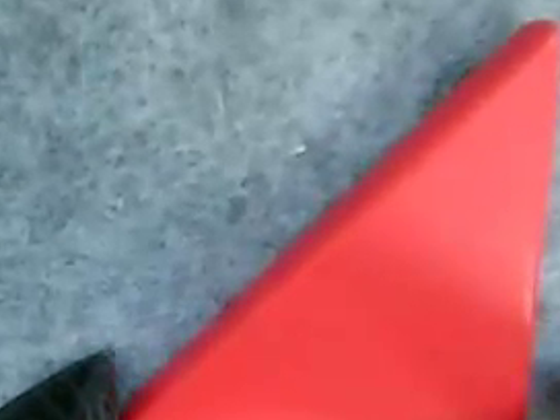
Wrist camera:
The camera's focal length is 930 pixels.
<question>I'm checking: pixel 381,268 further than 20 cm from the camera? Answer in JSON.</question>
<answer>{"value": false}</answer>
<question>In this picture, how far from the camera is the red triangle @ 416,285, in cm? Answer in JSON.</question>
<answer>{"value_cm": 10.6}</answer>
<question>Depth of pixel 299,194 from the viewer, in cm? Answer in JSON.</question>
<answer>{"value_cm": 10.9}</answer>
<question>So how far is pixel 381,268 from the red triangle @ 416,285, in cm? Answer in JSON.</question>
<answer>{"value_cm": 0.4}</answer>
<question>Pixel 223,91 — depth, in cm? Answer in JSON.</question>
<answer>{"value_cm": 10.5}</answer>
